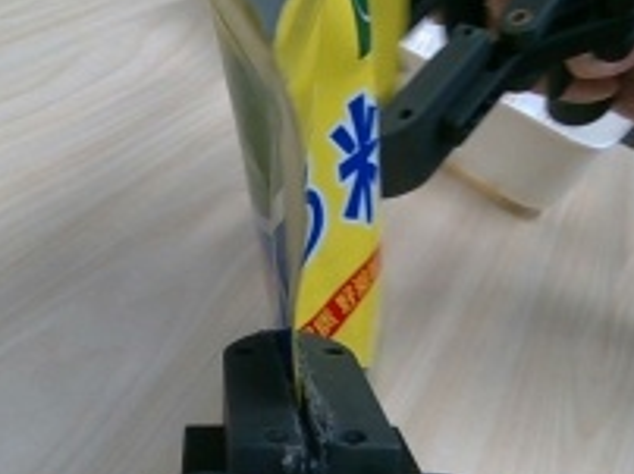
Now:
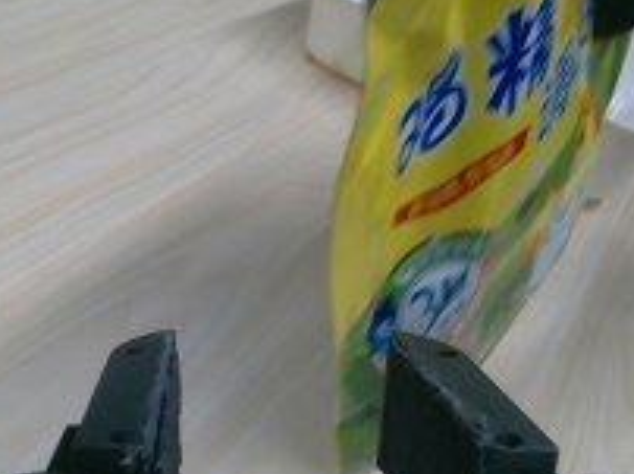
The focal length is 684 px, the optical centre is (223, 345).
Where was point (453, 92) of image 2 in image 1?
moved
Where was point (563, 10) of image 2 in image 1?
moved
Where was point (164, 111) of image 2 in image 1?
[91, 104]
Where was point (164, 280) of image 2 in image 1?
[95, 304]
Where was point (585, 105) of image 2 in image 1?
moved
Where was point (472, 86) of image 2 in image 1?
moved
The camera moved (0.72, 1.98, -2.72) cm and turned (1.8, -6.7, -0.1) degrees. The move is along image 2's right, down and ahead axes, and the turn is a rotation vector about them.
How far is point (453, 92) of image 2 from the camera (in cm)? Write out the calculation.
Match in image 1: it moved, so can't triangulate
Depth ≈ 13.6 cm
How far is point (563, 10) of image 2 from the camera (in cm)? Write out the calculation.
Match in image 1: it moved, so can't triangulate
Depth ≈ 14.8 cm
